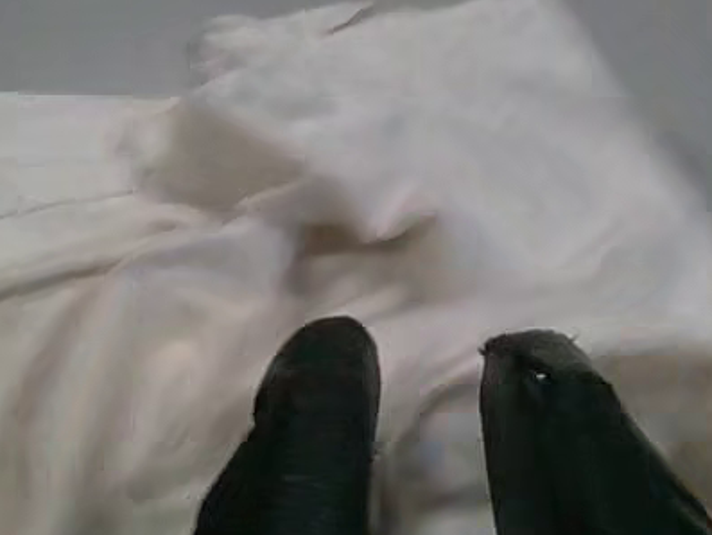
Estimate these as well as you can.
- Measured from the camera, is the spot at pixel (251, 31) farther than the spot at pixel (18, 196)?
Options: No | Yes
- Yes
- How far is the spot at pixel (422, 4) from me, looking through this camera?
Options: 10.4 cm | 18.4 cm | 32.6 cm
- 32.6 cm
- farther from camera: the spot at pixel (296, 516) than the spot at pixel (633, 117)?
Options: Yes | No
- No
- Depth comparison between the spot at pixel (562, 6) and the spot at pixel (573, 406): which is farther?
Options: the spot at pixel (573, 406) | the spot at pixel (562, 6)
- the spot at pixel (562, 6)
